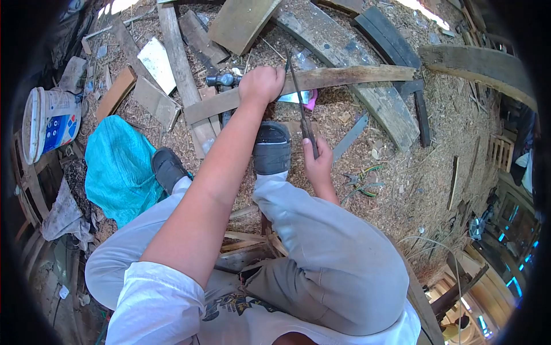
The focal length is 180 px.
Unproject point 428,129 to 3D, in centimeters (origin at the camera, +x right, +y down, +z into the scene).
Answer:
(57.4, -18.5, 47.3)

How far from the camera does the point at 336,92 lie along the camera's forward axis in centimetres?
46.7

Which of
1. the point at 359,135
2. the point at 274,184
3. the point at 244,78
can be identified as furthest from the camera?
the point at 359,135

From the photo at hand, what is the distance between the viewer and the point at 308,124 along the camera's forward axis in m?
0.400

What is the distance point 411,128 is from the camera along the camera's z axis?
1.520ft

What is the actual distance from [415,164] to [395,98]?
0.336m

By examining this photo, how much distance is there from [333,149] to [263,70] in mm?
337

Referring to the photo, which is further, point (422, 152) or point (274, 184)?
point (422, 152)

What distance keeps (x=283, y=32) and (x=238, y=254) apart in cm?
65.6

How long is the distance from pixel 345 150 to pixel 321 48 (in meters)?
0.342

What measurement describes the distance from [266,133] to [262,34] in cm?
29.5

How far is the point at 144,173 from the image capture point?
47.1 centimetres

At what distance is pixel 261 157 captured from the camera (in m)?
0.471

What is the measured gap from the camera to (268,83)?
36.5 centimetres

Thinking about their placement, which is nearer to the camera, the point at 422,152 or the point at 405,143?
the point at 405,143

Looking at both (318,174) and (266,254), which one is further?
(266,254)

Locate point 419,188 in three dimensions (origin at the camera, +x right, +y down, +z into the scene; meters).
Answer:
(0.655, 0.049, 0.622)

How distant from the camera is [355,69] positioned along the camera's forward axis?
0.368m

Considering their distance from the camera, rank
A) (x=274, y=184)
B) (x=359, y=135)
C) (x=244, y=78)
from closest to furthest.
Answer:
(x=244, y=78)
(x=274, y=184)
(x=359, y=135)

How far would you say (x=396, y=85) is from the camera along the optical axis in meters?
0.433

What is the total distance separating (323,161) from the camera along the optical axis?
407 mm

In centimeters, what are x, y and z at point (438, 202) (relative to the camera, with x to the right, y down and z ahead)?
(88.2, 13.7, 65.7)

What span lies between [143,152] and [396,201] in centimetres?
100.7
